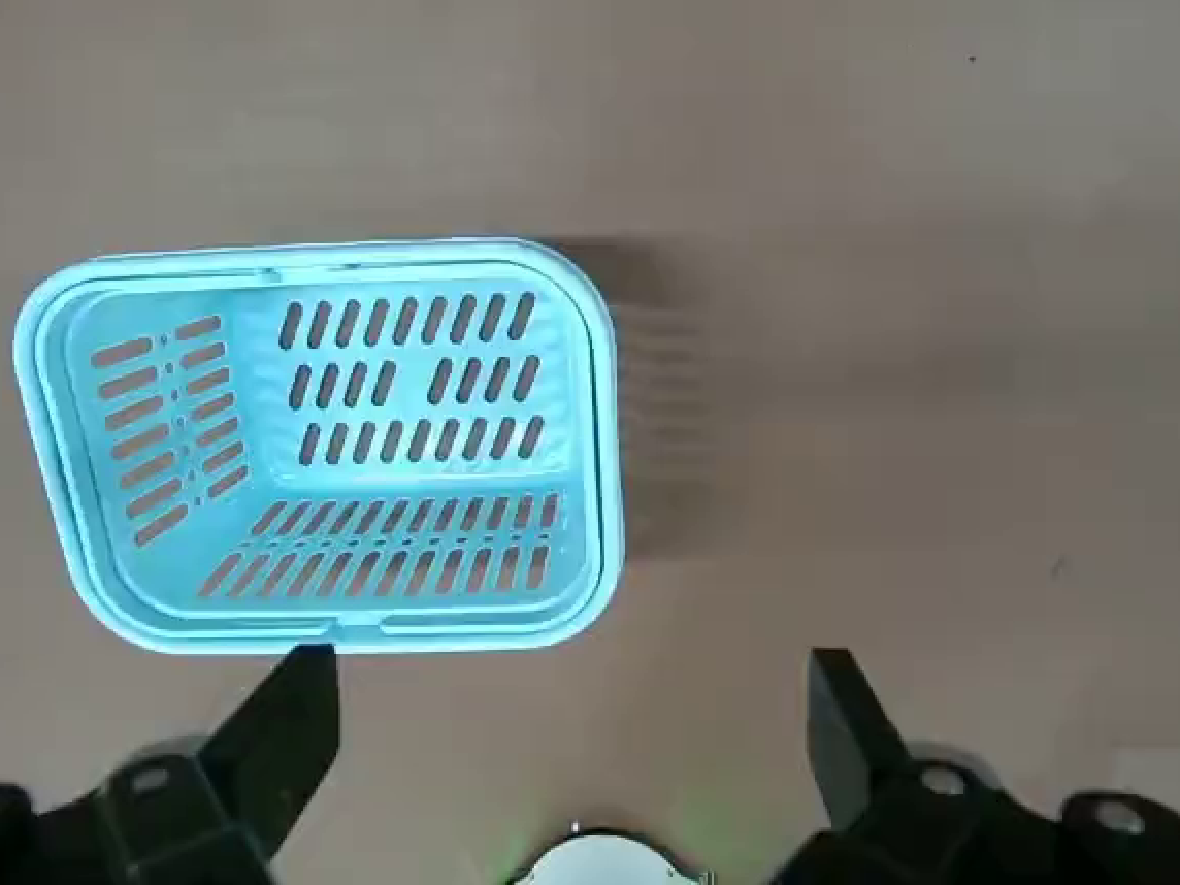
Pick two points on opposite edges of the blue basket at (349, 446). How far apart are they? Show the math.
True size ≈ 32.1 cm
Edge pixels: (39, 461), (615, 439)
Apparent size = √((615 − 39)² + (461 − 439)²) = 576 px
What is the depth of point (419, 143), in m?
0.564
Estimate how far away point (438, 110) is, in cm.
55.7
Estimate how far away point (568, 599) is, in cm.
47.0
